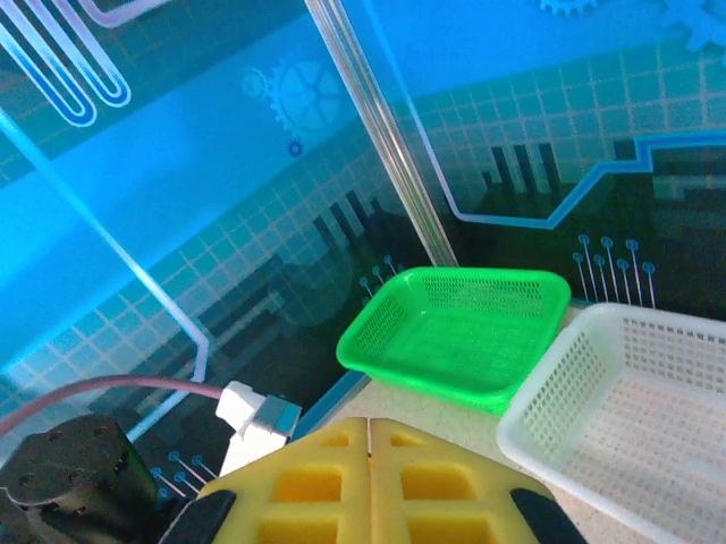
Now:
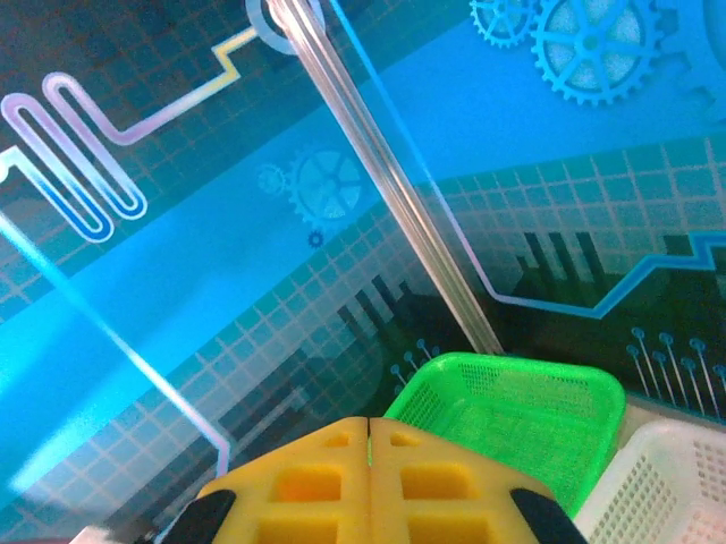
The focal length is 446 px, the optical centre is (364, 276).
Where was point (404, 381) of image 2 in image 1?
[371, 293]
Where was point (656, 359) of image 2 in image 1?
[596, 263]
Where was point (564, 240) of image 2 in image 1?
[527, 153]
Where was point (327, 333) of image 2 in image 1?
[302, 241]
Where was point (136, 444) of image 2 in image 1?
[119, 334]
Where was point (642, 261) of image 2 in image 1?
[594, 168]
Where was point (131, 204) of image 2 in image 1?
[114, 91]
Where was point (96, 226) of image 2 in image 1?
[79, 109]
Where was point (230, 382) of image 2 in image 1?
[210, 281]
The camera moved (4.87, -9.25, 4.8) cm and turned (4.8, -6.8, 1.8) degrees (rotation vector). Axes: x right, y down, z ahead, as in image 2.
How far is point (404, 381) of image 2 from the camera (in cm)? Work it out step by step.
Same point in image 1: (371, 293)
Lens distortion: small
Corrected for the turn = (371, 293) rotated by (-4.8, 6.8, -1.8) degrees = (426, 330)
Parallax in y = 330 − 381 = -51 px
Pixels from centre = 330 − 276 = 54 px
Depth = (focal length × move down − pixels from centre × move ahead) ÷ parallax = (446 × (-9.25) − 54 × 4.8) ÷ (-51) = (-4125.5 − 259.2) ÷ (-51) = -4384.7 ÷ (-51) = 86.0 cm
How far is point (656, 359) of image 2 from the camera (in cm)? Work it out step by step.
Same point in image 1: (596, 263)
Lens distortion: small
Corrected for the turn = (596, 263) rotated by (-4.8, 6.8, -1.8) degrees = (668, 292)
Parallax in y = 292 − 359 = -67 px
Pixels from centre = 292 − 276 = 16 px
Depth = (focal length × move down − pixels from centre × move ahead) ÷ parallax = (446 × (-9.25) − 16 × 4.8) ÷ (-67) = (-4125.5 − 76.8) ÷ (-67) = -4202.3 ÷ (-67) = 62.7 cm
